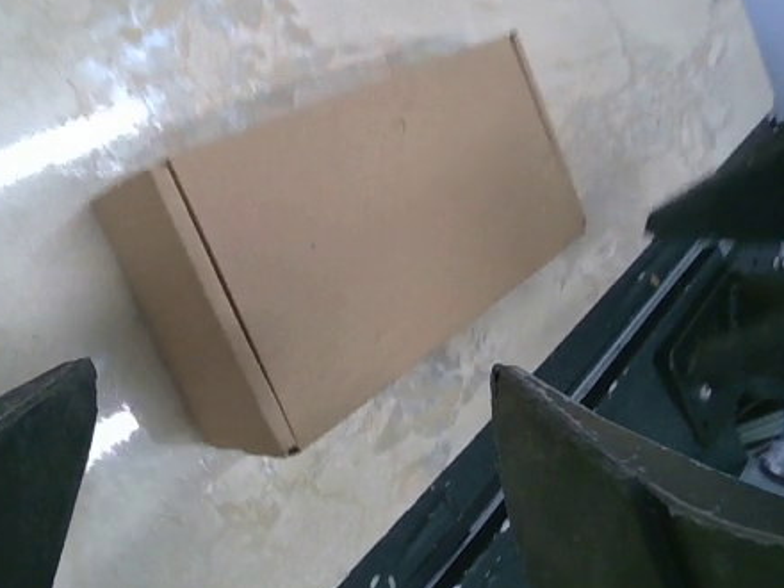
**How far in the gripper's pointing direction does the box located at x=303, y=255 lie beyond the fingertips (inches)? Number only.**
2.4

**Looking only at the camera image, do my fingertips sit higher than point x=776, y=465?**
yes

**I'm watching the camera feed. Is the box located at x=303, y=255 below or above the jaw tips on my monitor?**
above

